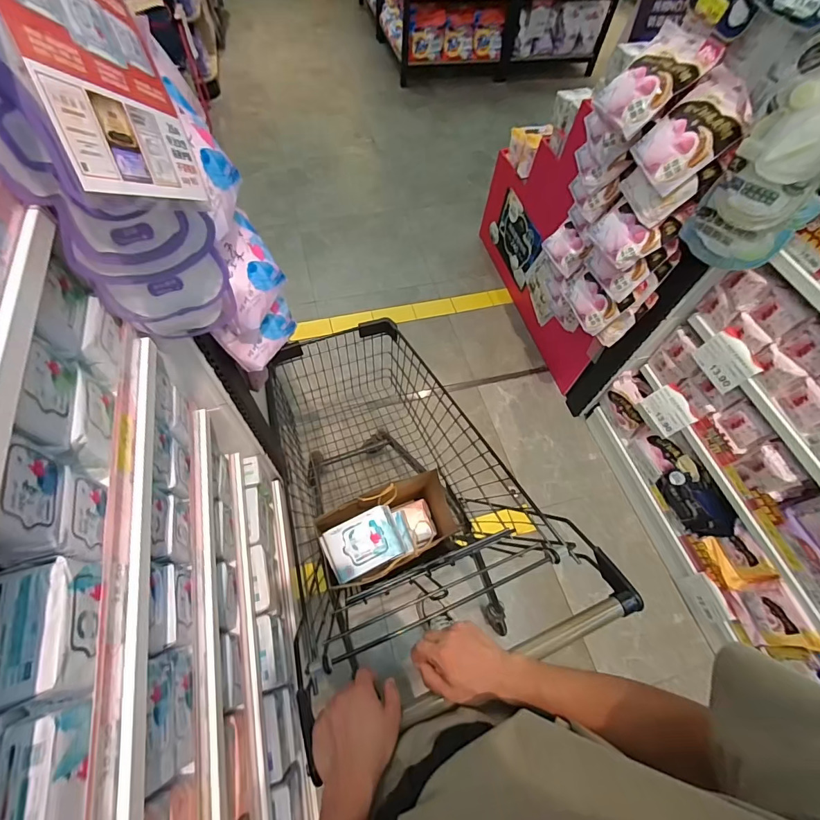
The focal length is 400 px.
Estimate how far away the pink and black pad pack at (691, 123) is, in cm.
84.3
